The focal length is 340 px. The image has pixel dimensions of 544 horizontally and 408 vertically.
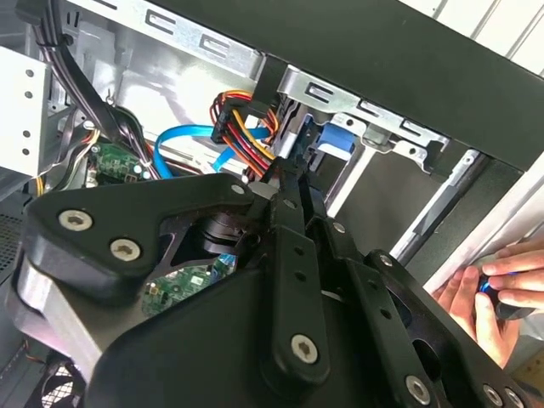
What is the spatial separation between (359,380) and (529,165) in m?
0.14

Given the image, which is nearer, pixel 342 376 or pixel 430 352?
pixel 342 376

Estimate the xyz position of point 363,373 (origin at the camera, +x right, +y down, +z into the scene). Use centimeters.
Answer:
(2.0, 3.7, 7.2)

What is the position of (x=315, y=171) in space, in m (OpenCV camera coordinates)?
(0.024, -0.016, 0.179)

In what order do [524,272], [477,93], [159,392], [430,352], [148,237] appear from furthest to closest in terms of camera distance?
1. [524,272]
2. [477,93]
3. [430,352]
4. [148,237]
5. [159,392]

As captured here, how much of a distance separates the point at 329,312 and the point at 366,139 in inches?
4.18

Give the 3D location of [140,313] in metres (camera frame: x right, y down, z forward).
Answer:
(-0.027, 0.023, 0.069)

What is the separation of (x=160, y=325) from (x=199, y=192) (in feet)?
0.15

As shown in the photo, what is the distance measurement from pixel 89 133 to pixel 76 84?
0.390ft

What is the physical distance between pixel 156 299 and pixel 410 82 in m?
0.38

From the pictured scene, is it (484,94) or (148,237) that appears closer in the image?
(148,237)

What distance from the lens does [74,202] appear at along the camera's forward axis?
7.3cm

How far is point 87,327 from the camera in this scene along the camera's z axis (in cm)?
6.1

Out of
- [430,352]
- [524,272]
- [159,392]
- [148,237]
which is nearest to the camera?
[159,392]

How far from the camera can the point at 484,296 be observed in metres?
0.36

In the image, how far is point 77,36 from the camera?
0.764 feet

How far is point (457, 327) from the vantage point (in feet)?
0.32

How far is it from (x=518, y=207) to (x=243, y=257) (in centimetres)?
38.3

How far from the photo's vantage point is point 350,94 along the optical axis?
143 mm

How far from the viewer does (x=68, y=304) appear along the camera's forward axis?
0.06 metres

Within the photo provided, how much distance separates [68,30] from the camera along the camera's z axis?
0.23 metres

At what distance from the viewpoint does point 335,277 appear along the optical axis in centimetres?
10.6

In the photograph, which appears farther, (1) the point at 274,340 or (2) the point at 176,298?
(2) the point at 176,298
